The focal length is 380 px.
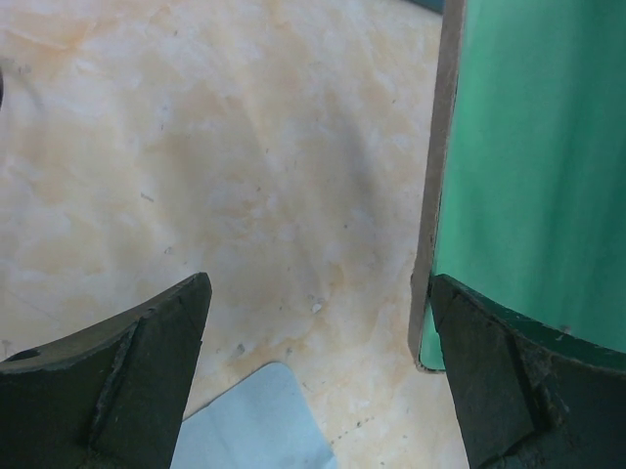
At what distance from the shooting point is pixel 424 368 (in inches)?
6.67

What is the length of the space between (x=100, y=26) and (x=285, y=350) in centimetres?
21.1

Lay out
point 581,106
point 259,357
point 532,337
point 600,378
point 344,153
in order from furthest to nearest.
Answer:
point 344,153
point 259,357
point 581,106
point 532,337
point 600,378

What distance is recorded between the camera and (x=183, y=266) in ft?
0.674

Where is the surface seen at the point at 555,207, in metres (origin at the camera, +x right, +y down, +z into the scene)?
(0.095, -0.011, 0.152)

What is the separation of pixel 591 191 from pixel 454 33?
8.2 cm

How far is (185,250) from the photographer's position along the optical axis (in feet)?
0.682

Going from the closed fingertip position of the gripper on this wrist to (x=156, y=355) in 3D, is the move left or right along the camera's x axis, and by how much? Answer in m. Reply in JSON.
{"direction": "left", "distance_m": 0.044}

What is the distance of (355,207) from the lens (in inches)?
11.10

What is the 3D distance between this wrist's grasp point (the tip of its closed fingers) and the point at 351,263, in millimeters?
121

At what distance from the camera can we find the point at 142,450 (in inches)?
3.72

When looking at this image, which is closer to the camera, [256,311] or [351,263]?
[256,311]

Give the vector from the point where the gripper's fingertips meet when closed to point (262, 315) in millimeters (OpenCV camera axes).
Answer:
(-33, 28, 74)

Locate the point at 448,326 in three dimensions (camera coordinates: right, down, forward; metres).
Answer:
(0.044, 0.031, 0.128)

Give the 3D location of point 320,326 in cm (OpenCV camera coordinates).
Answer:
(0.1, 5.8, 24.3)

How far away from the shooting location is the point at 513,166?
0.475 feet

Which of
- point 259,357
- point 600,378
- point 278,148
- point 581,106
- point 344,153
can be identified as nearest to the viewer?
point 600,378

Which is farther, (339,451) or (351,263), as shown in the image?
(351,263)

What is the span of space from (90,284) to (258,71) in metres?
0.173

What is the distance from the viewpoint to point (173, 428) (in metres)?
0.114

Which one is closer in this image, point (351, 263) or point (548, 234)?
point (548, 234)

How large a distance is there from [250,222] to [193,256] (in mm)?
41

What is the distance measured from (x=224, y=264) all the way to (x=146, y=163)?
2.74 inches

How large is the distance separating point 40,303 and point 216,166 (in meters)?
0.113

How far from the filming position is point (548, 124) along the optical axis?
14.4 cm

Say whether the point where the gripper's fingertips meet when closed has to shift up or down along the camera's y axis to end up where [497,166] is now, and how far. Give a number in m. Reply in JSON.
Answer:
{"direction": "up", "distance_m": 0.045}

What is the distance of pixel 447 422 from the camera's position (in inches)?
11.11
